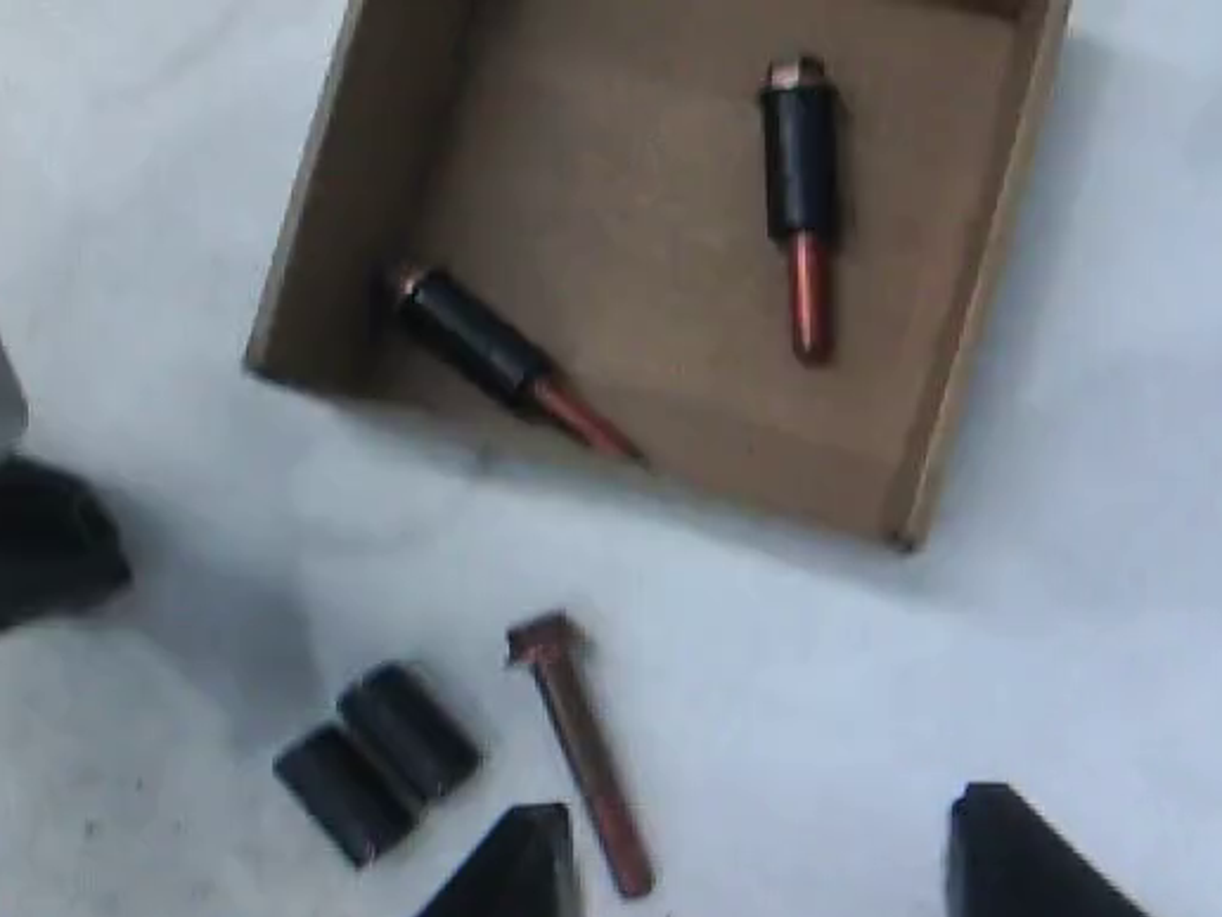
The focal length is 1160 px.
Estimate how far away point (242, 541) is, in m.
0.284
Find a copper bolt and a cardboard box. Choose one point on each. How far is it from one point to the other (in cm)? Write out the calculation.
Copper bolt: at (543, 645), depth: about 27.9 cm
Cardboard box: at (560, 152), depth: about 29.3 cm
Gap in the image plane: about 12.2 cm
Depth gap = 29.3 - 27.9 = 1.4 cm
Total distance = sqrt(gap in the image plane^2 + depth gap^2) = sqrt(12.2^2 + 1.4^2) = 12.3 cm
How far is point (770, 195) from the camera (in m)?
0.288
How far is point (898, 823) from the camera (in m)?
0.279
